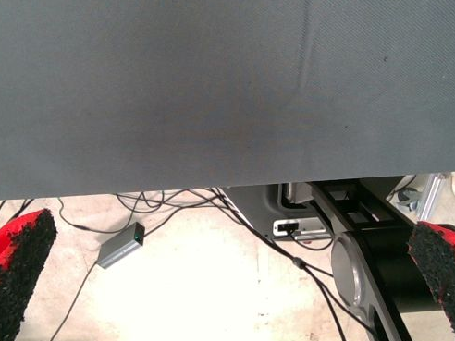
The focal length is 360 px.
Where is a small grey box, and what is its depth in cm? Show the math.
Pixel: (129, 239)
Edges: (98, 260), (145, 229)
Apparent size = sqrt((145 - 98)^2 + (260 - 229)^2) = 56 px
Actual size: about 23.0 cm
Depth = focal length * actual size / apparent size = 360 * 23.0 / 56 = 147.9 cm
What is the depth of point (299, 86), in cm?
21.1
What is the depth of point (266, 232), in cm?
102.9
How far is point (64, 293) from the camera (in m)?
1.634
